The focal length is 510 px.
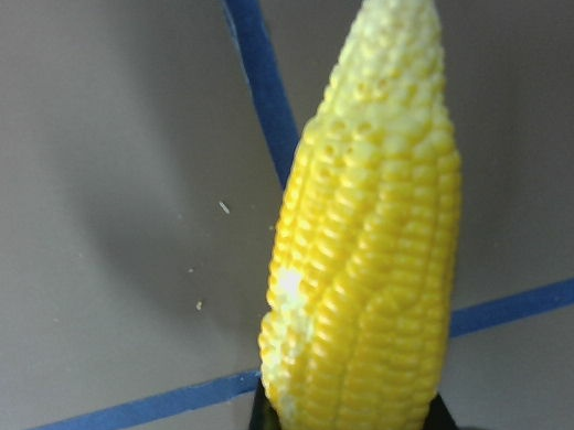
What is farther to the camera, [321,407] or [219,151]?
[219,151]

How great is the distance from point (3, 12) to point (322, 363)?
0.130 meters

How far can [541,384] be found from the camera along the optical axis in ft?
0.600

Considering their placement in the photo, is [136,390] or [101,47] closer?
[101,47]

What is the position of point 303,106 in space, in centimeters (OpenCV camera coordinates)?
(0.5, -3.3, 15.5)

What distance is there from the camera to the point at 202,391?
184mm

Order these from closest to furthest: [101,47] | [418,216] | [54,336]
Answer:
[418,216]
[101,47]
[54,336]

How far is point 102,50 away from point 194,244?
0.211 feet

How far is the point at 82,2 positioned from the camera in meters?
0.146

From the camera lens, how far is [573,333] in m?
0.177

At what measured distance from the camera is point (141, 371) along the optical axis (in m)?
0.181

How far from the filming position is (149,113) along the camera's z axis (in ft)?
0.510

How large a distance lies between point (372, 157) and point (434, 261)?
1.09 inches

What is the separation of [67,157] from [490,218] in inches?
5.31

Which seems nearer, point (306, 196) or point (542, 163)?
point (306, 196)

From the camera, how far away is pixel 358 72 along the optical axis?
11.1cm

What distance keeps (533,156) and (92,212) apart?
0.460 ft

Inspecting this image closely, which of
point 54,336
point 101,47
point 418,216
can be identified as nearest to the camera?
point 418,216

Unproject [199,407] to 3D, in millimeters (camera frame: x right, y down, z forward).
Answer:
(-32, 70, 186)

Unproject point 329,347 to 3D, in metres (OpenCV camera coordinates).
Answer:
(0.010, 0.030, 0.116)

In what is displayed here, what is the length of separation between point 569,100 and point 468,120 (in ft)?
0.101

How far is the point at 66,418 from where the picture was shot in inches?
7.36

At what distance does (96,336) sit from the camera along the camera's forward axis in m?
0.177
